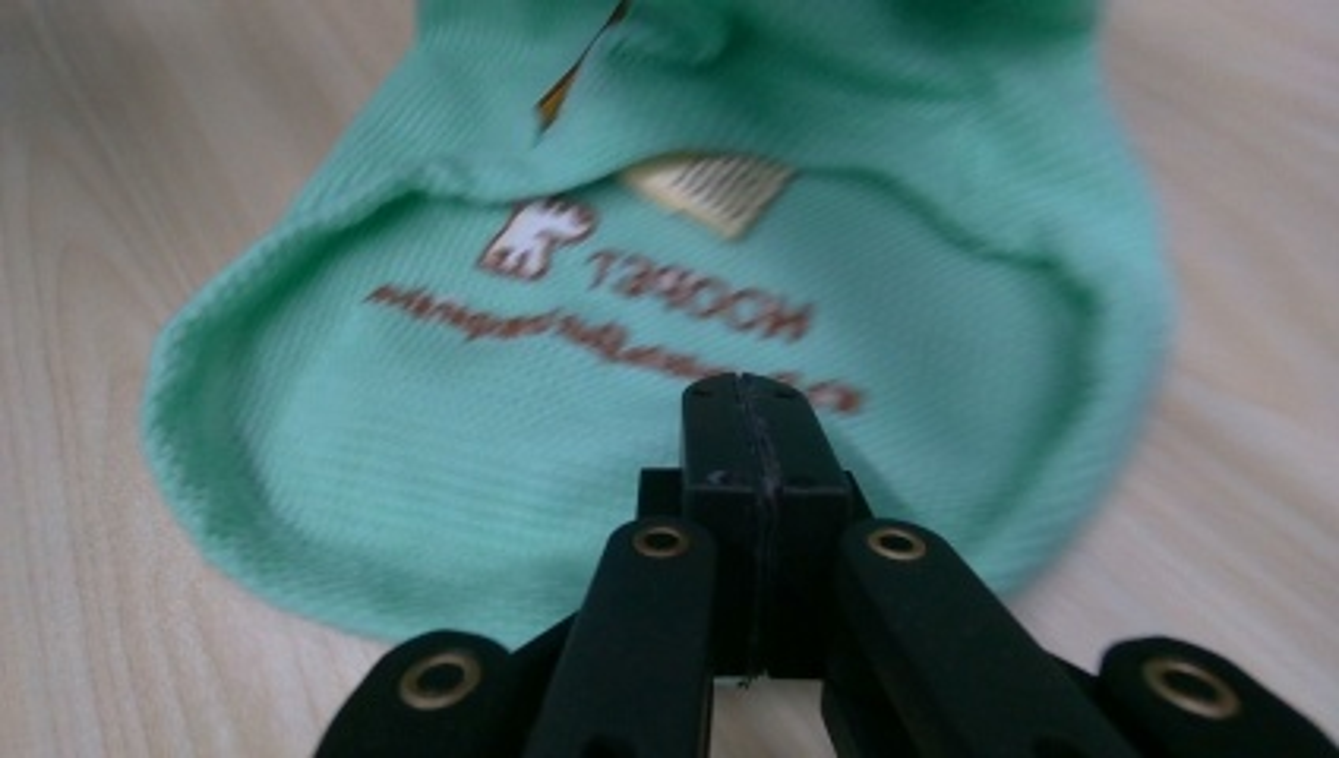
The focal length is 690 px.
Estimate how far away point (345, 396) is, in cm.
11.5
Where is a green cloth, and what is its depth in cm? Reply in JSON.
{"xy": [475, 459], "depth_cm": 10.4}
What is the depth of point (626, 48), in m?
0.148
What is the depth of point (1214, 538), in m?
0.107
